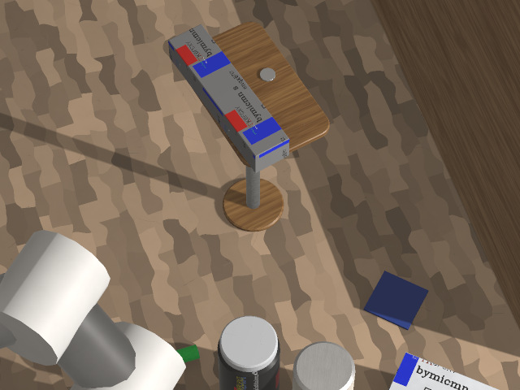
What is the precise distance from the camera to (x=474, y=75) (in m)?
2.643

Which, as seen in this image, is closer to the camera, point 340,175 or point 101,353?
point 101,353

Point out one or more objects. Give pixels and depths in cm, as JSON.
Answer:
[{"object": "tile", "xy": [396, 300], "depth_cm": 208.4}, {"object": "coin", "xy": [267, 74], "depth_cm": 194.2}]

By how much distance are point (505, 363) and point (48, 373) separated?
22.75 inches

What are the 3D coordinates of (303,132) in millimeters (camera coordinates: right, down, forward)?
(51, -73, 1901)

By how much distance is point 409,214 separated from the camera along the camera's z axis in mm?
2154

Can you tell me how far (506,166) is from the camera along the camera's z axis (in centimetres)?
260.7

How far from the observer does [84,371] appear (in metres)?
1.803

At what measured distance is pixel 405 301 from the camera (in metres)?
2.083

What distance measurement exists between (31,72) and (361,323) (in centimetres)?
60.1

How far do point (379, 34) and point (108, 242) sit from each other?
50.4 centimetres

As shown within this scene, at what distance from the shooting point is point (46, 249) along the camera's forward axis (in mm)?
1755

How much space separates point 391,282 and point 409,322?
6.3 cm

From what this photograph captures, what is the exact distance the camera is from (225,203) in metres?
2.154

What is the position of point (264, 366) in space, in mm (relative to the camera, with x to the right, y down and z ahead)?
(5, 202, 1896)

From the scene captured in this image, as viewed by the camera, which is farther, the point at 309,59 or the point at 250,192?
the point at 309,59

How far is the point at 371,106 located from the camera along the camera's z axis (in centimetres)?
224.6

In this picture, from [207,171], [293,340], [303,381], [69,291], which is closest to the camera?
[69,291]
